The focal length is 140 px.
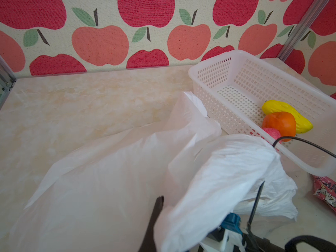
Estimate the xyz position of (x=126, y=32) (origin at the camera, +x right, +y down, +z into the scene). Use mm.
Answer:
(-150, -311, 491)

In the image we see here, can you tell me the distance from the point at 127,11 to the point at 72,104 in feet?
1.09

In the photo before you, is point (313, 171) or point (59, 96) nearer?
point (313, 171)

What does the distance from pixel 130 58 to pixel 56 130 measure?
36.0 cm

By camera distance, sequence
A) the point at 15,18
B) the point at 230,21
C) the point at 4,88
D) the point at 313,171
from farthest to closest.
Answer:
the point at 230,21
the point at 4,88
the point at 15,18
the point at 313,171

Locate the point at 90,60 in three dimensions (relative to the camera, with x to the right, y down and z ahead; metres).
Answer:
(-0.295, -0.231, 0.525)

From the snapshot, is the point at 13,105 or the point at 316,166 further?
the point at 13,105

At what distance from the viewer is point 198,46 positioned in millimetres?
606

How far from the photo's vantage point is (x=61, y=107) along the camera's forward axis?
409mm

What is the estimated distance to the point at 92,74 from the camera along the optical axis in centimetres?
51.1

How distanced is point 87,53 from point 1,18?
8.62 inches

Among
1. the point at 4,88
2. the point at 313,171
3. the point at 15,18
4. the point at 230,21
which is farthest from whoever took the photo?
the point at 230,21

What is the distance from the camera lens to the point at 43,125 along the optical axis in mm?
369

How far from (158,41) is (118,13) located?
161 millimetres

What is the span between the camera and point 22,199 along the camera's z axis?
27.0 cm

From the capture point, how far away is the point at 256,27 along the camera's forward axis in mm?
620

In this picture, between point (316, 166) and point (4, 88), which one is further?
point (4, 88)

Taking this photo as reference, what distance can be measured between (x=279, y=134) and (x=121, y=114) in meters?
0.42

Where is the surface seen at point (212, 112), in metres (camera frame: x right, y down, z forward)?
(0.126, -0.036, 0.411)

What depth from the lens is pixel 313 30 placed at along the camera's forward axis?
0.64 meters

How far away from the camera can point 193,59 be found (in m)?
0.64

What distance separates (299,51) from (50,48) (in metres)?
1.06

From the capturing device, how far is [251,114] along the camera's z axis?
1.528 ft
